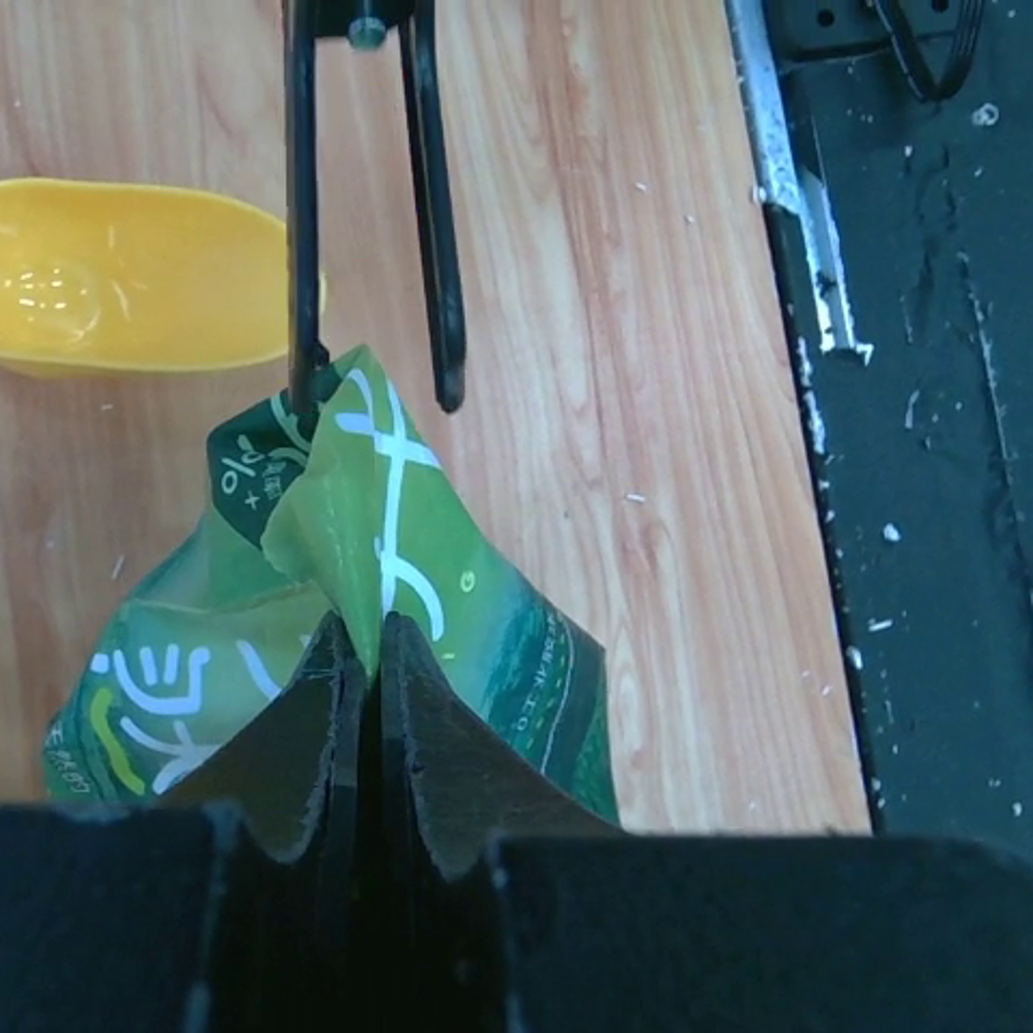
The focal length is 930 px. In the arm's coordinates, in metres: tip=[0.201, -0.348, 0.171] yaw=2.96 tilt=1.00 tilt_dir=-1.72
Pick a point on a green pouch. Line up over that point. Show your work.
Green pouch: pixel (334, 528)
Going straight down, the gripper lands at: (389, 629)
Gap right in the image ≈ -0.005 m
Gap up in the image ≈ 0.015 m
Image right, in the arm's axes = (cos(yaw), sin(yaw)) = (cos(2.96), sin(2.96)) = (-0.984, 0.181)
Image up, in the arm's axes = (-sin(yaw), cos(yaw)) = (-0.181, -0.984)
Move = gap right × image right + gap up × image up = -0.005 × (-0.984, 0.181) + 0.015 × (-0.181, -0.984) = (0.002, -0.016) m
Goal = tip + move = (0.201, -0.348) + (0.002, -0.016) = (0.203, -0.364) m
Distance to move = √(0.002² + (-0.016)²) = 0.016 m
Lined up to begin with (within 0.02 m)? 0.016 < 0.02, so yes
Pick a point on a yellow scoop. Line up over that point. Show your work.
Yellow scoop: pixel (76, 274)
Going straight down, the gripper lands at: (389, 629)
Gap right in the image ≈ -0.101 m
Gap up in the image ≈ 0.111 m
Image right, in the arm's axes = (cos(yaw), sin(yaw)) = (cos(2.96), sin(2.96)) = (-0.984, 0.181)
Image up, in the arm's axes = (-sin(yaw), cos(yaw)) = (-0.181, -0.984)
Move = gap right × image right + gap up × image up = -0.101 × (-0.984, 0.181) + 0.111 × (-0.181, -0.984) = (0.079, -0.128) m
Goal = tip + move = (0.201, -0.348) + (0.079, -0.128) = (0.280, -0.476) m
Distance to move = √(0.079² + (-0.128)²) = 0.150 m
Lined up to begin with (within 0.02 m)? 0.150 ≥ 0.02, so no
